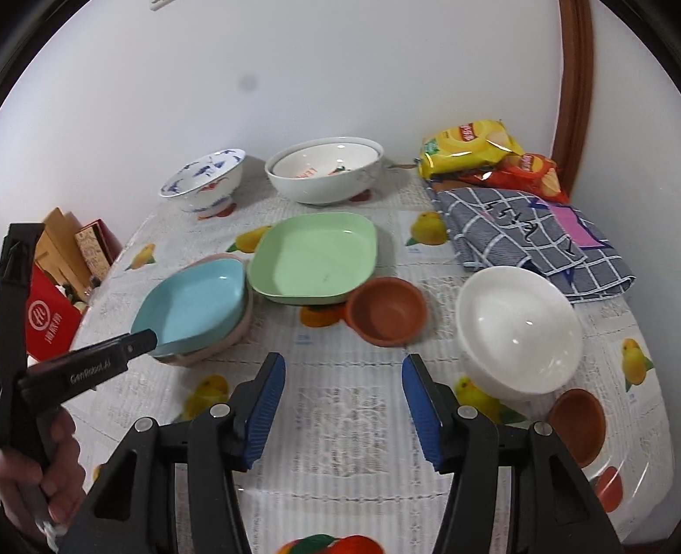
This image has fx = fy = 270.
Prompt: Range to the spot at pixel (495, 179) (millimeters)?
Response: Measured from the camera, the spot at pixel (495, 179) is 382 millimetres away.

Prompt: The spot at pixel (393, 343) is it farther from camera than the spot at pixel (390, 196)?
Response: No.

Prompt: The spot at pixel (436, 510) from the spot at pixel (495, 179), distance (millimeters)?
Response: The vector from the spot at pixel (436, 510) to the spot at pixel (495, 179) has a length of 463 millimetres.

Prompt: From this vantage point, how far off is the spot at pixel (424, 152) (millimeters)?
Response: Measured from the camera, the spot at pixel (424, 152) is 409 millimetres away.

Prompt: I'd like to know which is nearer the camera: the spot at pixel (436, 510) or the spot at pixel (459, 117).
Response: Checking the spot at pixel (436, 510) against the spot at pixel (459, 117), the one with less depth is the spot at pixel (436, 510).

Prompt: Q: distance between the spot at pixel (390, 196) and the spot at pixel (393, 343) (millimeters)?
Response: The actual distance between the spot at pixel (390, 196) and the spot at pixel (393, 343) is close to 283 millimetres.

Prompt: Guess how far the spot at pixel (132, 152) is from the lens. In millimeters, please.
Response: The spot at pixel (132, 152) lies at roughly 472 millimetres from the camera.

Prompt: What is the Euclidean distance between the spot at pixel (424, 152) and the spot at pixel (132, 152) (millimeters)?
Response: From the spot at pixel (424, 152) to the spot at pixel (132, 152) it is 673 millimetres.

